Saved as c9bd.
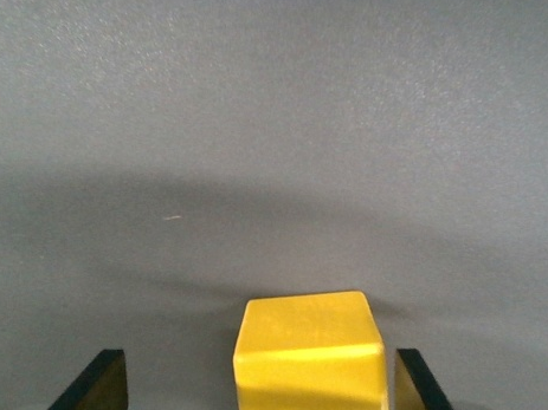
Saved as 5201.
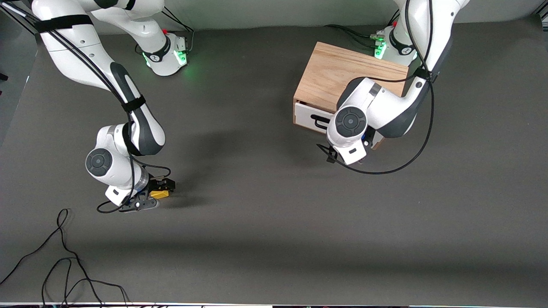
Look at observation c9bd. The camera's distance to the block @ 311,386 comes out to 6 inches.
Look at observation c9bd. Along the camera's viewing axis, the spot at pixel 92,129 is 7 inches out.
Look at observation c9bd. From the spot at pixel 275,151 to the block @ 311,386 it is 4 inches.
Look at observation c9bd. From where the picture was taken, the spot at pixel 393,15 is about 7 inches away.
